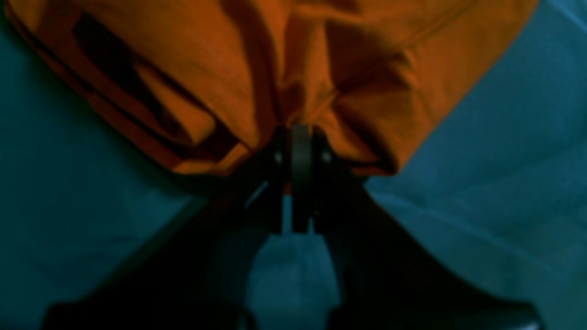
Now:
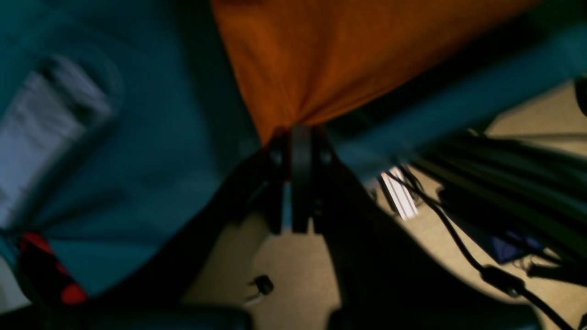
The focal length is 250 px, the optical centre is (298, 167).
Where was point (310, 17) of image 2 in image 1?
out of view
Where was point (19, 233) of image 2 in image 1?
out of view
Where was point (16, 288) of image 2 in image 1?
out of view
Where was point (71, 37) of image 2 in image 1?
out of view
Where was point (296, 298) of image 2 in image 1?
out of view
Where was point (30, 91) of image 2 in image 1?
out of view
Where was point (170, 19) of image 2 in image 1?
out of view
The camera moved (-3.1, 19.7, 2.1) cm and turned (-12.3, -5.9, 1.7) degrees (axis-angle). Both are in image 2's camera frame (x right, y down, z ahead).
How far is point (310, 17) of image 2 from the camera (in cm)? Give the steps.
Same point in image 1: out of view, so can't triangulate
Depth ≈ 13.5 cm
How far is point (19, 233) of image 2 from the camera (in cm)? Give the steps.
Same point in image 1: out of view, so can't triangulate
Depth ≈ 18.0 cm
